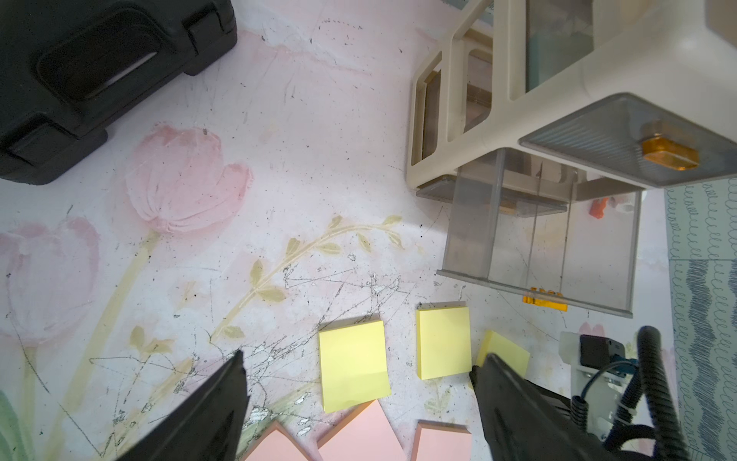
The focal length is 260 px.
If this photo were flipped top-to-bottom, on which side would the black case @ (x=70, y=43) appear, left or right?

left

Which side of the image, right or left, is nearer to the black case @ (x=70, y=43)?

left

